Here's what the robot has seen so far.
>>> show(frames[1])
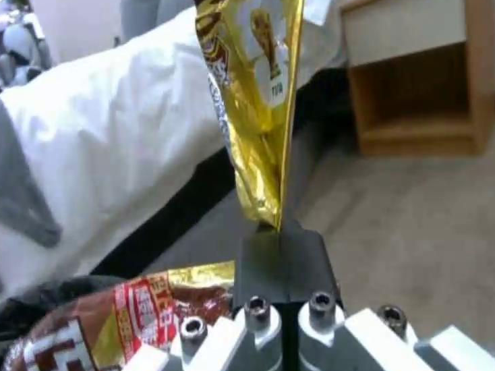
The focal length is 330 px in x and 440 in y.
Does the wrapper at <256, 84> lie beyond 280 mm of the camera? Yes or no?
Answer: No
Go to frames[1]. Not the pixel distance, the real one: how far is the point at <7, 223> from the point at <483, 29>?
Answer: 1289 mm
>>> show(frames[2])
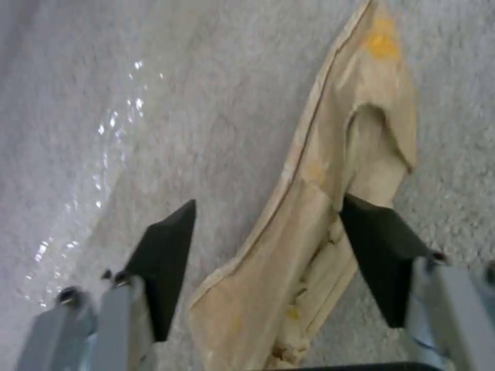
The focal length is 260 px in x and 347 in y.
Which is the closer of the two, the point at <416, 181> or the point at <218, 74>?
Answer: The point at <416, 181>
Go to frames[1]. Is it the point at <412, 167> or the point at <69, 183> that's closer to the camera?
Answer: The point at <69, 183>
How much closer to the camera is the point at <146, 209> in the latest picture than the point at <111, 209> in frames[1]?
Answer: 457 mm
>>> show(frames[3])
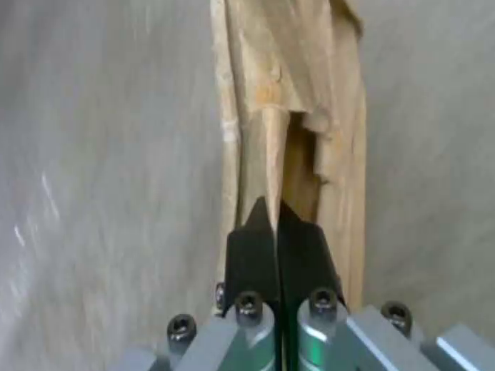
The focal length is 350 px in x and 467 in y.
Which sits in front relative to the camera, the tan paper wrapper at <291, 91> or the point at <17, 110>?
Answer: The tan paper wrapper at <291, 91>
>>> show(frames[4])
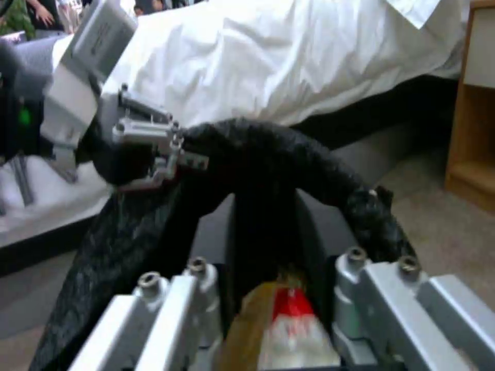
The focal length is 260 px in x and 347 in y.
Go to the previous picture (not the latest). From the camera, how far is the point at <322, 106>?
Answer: 135 mm
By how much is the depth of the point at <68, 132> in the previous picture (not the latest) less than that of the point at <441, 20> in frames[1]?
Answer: 647 mm
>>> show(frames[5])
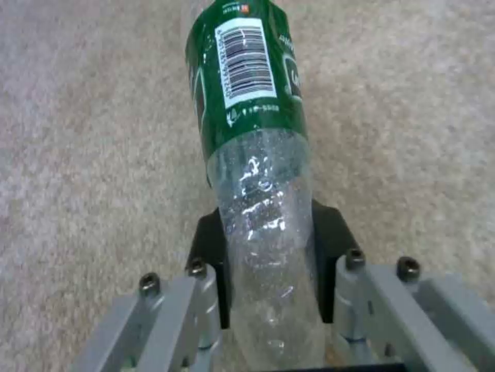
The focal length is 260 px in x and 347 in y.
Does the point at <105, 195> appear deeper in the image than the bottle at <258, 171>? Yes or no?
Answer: Yes
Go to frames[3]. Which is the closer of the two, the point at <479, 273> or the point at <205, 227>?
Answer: The point at <479, 273>
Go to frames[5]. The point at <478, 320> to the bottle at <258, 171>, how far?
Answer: 70 mm
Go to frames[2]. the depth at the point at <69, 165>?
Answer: 211 mm
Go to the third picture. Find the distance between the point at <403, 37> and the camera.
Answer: 237 mm
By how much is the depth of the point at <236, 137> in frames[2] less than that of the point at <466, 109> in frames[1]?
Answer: 943 mm
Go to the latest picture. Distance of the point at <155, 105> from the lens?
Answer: 184 mm
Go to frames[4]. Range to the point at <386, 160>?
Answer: 951 mm
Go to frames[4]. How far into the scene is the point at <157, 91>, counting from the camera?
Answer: 530 mm
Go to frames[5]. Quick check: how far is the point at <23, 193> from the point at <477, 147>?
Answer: 290 mm
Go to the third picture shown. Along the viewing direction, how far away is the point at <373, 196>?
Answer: 224 mm
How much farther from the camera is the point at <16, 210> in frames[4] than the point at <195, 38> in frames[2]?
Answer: 326 mm
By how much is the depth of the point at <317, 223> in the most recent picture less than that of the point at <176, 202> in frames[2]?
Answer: 78 mm
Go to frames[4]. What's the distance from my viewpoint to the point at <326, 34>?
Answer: 600 mm
